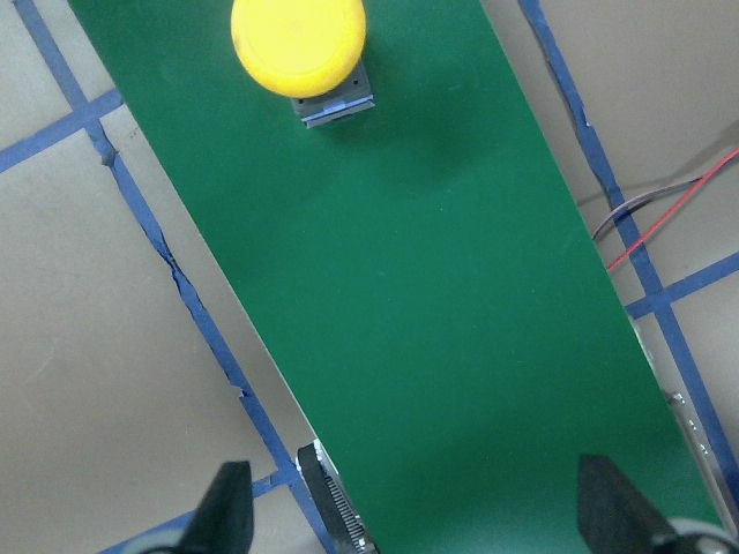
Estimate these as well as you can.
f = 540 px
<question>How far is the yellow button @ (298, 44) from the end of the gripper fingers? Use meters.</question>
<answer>0.129 meters.</answer>
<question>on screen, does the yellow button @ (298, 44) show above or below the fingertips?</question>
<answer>Above.</answer>
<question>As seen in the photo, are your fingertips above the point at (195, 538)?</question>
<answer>Yes.</answer>
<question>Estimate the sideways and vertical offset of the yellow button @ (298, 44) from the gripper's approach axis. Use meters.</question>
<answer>Left by 0.033 meters / up by 0.125 meters.</answer>
